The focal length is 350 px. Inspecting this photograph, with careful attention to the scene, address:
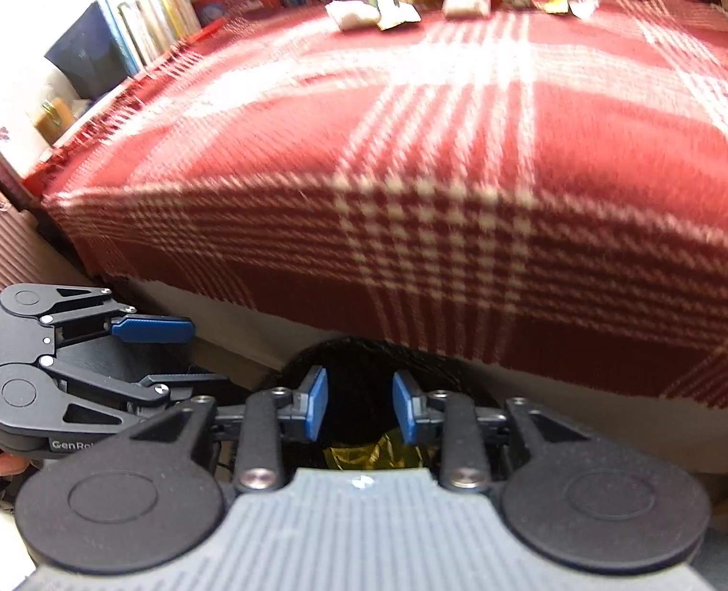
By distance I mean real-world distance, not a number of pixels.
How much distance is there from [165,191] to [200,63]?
0.390m

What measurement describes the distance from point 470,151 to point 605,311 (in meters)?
0.095

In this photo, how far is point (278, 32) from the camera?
392 millimetres

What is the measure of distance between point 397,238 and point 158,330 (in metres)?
0.167

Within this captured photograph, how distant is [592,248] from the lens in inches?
4.58

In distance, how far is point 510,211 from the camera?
12.5 centimetres

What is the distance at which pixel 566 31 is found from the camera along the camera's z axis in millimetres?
197

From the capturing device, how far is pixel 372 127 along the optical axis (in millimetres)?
166

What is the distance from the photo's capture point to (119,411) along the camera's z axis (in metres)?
0.125

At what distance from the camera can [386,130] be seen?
0.160m

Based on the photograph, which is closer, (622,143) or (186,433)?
(186,433)

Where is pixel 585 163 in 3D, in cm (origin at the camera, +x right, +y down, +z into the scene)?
(8.7, -5.2, 11.4)

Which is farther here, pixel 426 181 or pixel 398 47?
pixel 398 47

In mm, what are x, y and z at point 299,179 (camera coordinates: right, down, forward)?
(-32, -57, 166)

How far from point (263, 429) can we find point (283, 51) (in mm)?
377

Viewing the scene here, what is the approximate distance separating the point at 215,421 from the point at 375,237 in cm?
11.1

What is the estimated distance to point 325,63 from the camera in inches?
9.70

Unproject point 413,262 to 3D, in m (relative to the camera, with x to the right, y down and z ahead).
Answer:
(0.024, -0.016, 0.171)

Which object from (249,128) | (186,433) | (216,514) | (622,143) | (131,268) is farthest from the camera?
(131,268)

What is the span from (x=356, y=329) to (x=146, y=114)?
0.391m

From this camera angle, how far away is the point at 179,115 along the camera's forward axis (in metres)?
0.291

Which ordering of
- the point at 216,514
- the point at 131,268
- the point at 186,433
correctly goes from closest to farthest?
the point at 216,514
the point at 186,433
the point at 131,268

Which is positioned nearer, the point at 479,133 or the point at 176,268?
the point at 479,133
